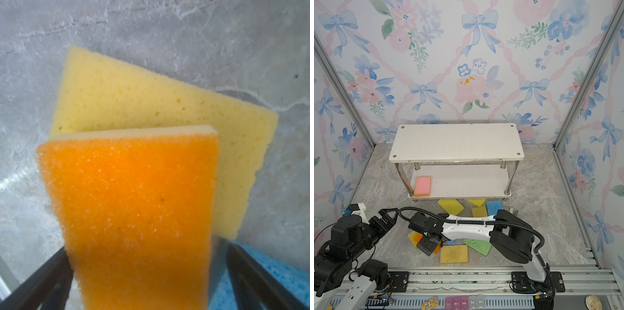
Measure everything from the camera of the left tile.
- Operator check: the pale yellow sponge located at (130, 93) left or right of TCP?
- Left, as far as I can tell.
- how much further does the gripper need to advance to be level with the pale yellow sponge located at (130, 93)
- Looks like 0.037 m.
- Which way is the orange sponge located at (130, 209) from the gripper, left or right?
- My answer: left.
